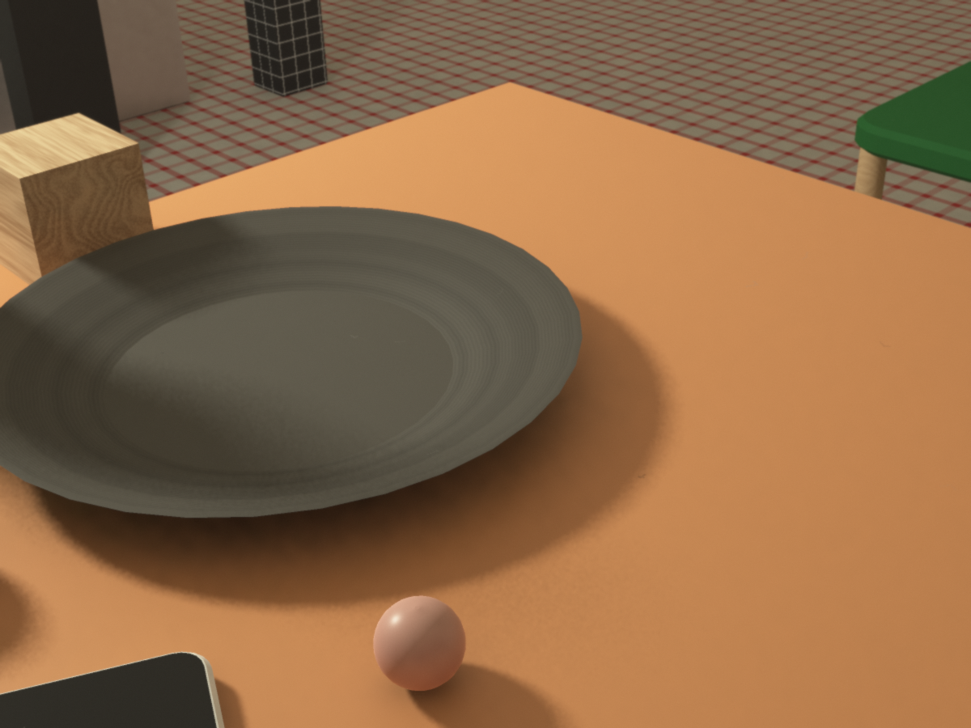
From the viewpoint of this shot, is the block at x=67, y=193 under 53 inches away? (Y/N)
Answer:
Y.
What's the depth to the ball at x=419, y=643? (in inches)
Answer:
Maybe 13.8 inches.
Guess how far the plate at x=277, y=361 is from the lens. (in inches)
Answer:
Around 20.4 inches.
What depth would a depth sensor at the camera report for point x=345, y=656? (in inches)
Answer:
It's 14.9 inches away.
